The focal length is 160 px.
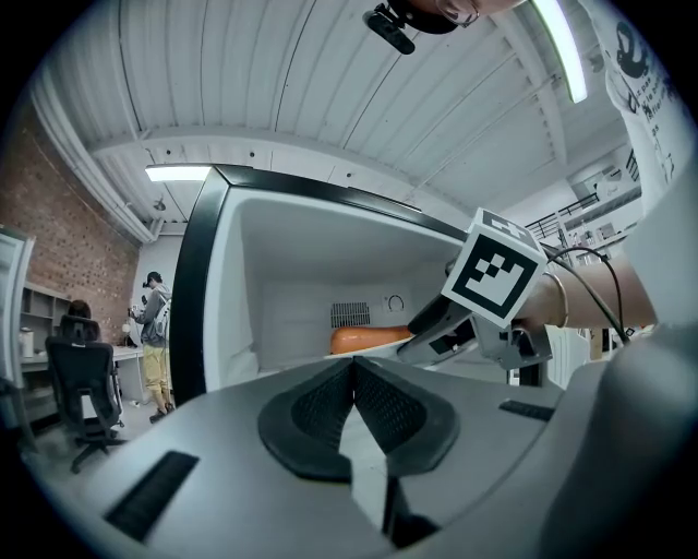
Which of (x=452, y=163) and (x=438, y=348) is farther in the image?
(x=452, y=163)

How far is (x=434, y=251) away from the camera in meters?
0.221

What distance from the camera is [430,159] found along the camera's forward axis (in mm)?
1650

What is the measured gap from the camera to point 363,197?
0.467 feet

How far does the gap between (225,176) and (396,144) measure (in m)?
2.054

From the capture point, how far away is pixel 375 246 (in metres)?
0.190

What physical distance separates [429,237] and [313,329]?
0.773 ft

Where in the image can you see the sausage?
(365, 339)

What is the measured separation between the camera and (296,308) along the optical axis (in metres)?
0.281

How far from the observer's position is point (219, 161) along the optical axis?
1.304 meters

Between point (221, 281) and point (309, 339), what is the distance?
222 millimetres

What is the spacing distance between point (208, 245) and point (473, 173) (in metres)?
2.884

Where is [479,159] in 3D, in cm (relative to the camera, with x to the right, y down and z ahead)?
(167.1, -154.8, 152.1)

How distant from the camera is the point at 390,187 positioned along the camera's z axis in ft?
6.174

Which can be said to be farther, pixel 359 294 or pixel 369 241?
pixel 359 294

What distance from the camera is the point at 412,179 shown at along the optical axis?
191.7 centimetres

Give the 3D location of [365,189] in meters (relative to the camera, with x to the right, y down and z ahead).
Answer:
(0.216, -1.237, 2.092)

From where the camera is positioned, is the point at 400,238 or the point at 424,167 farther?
the point at 424,167
